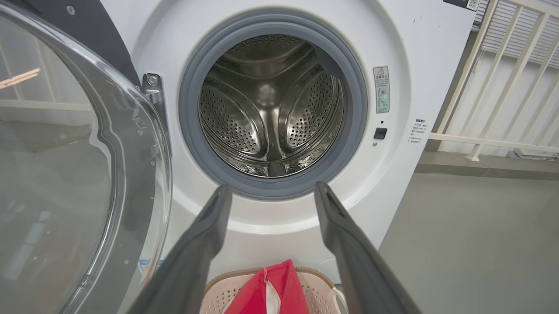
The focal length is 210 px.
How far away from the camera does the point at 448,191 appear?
105.8cm

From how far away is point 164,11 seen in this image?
260 mm

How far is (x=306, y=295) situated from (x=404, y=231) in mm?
502

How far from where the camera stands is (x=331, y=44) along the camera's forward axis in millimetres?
306

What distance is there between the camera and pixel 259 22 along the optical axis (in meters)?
0.289

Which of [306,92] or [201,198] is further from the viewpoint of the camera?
[306,92]

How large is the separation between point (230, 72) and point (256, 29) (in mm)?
303

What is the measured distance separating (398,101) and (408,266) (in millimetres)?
551

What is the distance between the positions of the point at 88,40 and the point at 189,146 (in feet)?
0.636

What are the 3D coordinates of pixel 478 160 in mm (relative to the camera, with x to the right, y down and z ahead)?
(1109, 44, 1154)

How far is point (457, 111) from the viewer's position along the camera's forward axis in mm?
1038

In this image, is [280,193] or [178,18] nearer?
[178,18]

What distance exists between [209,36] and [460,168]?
4.499 feet

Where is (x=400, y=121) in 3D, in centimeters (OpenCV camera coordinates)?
(21.2, -5.4, 37.2)

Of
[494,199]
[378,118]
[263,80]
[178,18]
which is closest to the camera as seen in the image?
[178,18]

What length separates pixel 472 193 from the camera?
3.476 ft

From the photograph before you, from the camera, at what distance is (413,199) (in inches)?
38.48

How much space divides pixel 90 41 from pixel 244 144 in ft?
1.582

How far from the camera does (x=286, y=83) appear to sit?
0.598 meters

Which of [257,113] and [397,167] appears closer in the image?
[397,167]

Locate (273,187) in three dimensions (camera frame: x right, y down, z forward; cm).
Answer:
(-1.1, 7.3, 44.2)

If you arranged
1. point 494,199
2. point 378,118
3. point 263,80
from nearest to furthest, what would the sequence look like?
point 378,118, point 263,80, point 494,199

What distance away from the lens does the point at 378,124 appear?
1.243ft
